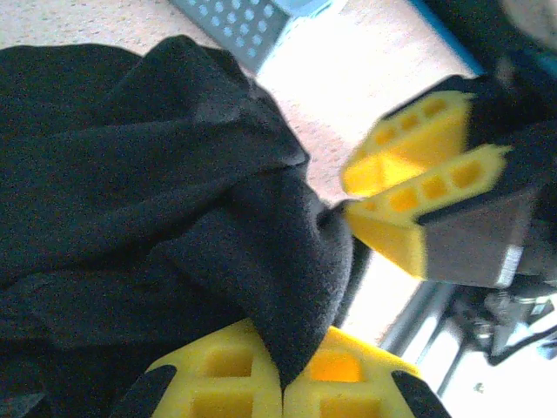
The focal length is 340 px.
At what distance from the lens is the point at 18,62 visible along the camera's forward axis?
0.21m

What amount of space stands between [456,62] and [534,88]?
0.47m

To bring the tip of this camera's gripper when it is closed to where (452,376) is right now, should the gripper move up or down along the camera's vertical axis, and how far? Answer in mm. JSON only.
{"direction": "down", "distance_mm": 116}

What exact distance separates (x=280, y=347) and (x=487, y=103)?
13.1cm

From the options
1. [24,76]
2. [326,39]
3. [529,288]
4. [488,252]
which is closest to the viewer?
[488,252]

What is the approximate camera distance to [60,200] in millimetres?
143

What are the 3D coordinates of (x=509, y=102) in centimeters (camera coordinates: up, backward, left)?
(4.3, -13.7, -9.5)

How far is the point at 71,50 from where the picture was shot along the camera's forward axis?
0.743 feet

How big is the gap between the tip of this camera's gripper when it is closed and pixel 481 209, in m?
0.07

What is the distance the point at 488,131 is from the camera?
14.6 cm

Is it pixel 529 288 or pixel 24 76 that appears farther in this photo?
pixel 529 288

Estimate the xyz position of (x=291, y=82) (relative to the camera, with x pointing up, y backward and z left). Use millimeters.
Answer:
(134, -359, -14)

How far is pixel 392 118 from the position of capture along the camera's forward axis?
162mm

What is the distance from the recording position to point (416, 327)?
11.94 inches

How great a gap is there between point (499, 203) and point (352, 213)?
0.05m

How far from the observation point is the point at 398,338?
29.2cm

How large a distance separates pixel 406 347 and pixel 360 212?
208 mm

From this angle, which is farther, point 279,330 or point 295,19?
point 295,19

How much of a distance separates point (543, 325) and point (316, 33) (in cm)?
42.4

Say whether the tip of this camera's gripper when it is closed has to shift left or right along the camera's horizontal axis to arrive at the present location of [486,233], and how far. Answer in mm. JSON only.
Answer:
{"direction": "right", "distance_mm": 70}

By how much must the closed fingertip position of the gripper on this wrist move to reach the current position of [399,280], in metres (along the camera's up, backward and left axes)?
(-0.033, -0.222, -0.111)

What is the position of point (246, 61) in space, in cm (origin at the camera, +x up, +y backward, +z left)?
(14.4, -33.1, 3.1)

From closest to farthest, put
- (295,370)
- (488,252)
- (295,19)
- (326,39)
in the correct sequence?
(295,370)
(488,252)
(295,19)
(326,39)

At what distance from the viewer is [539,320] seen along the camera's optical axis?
0.37 m

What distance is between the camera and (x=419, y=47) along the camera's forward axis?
19.35 inches

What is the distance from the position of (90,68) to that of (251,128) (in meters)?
0.15

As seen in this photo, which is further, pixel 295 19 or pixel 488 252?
pixel 295 19
